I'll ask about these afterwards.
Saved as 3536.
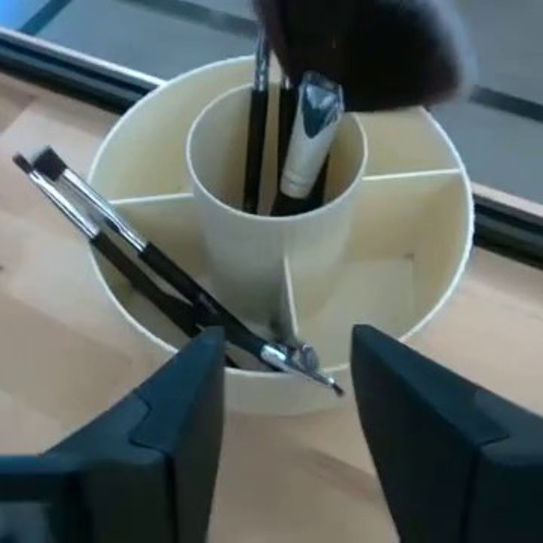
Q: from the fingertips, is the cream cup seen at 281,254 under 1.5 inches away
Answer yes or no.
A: No.
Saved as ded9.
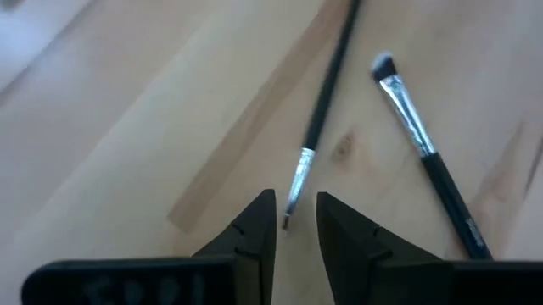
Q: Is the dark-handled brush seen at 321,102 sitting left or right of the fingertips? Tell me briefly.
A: Going by the photo, right.
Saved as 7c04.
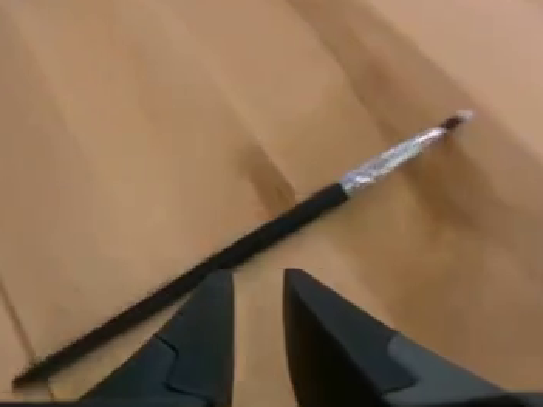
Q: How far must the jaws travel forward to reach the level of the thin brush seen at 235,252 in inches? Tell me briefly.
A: It's 1.1 inches.
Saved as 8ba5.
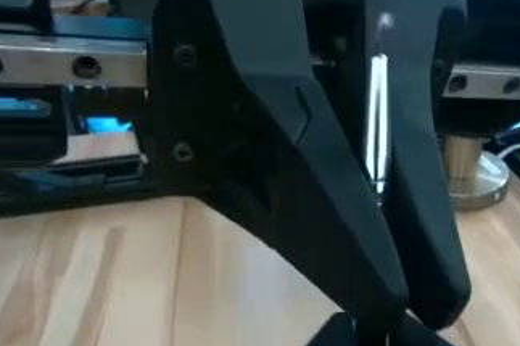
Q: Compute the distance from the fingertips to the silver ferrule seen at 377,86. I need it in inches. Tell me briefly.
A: About 2.1 inches.
